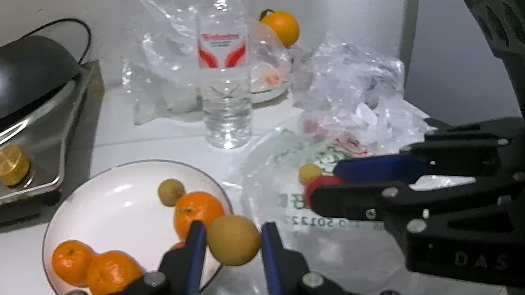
will need to grip the yellow fruit at column 234, row 240, how wide is it
Measure in centimeters. Round it.
2cm
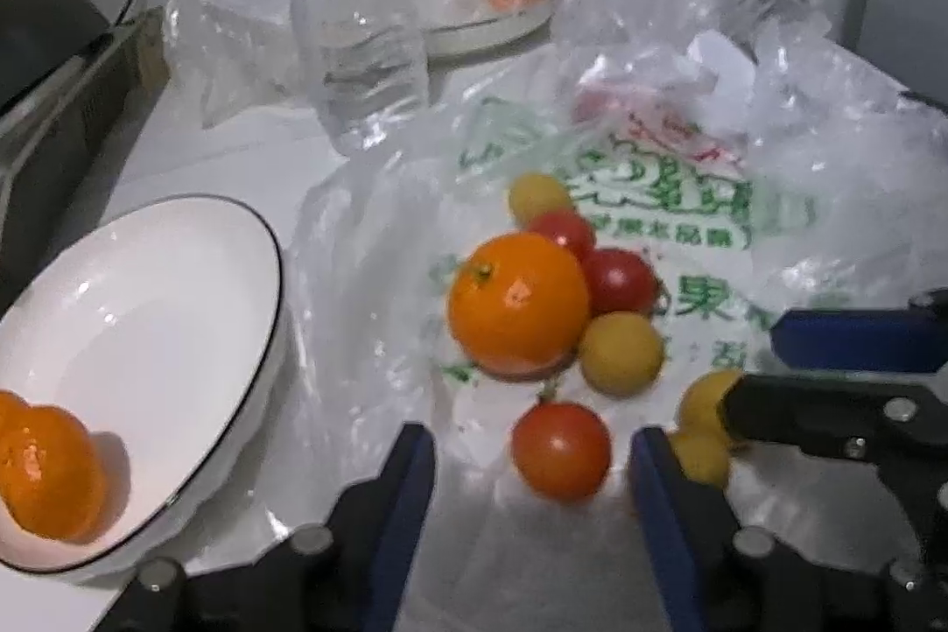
will need to grip the red tomato at column 558, row 438, how wide is it
Options: 3cm | 4cm
3cm
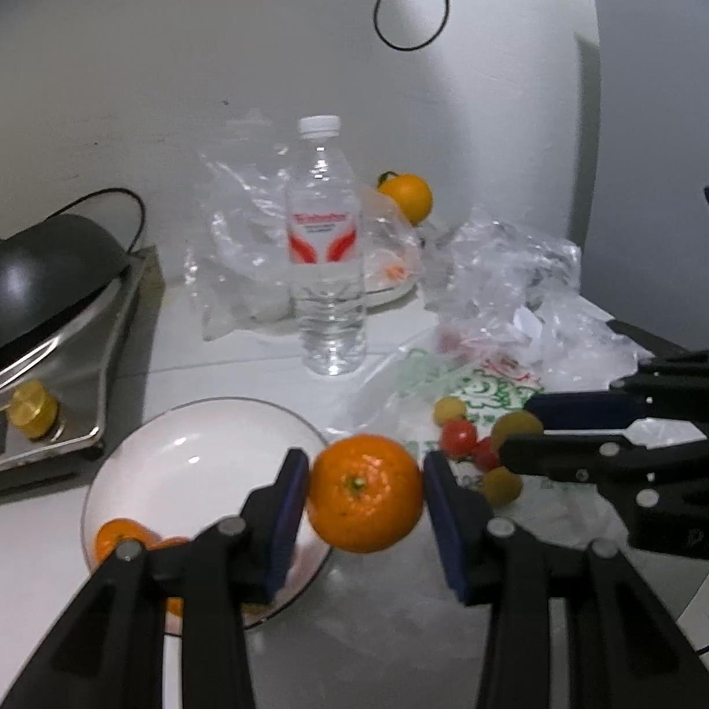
will need to grip the tomato at column 460, row 435, how wide is it
Measure in centimeters. Round it.
3cm
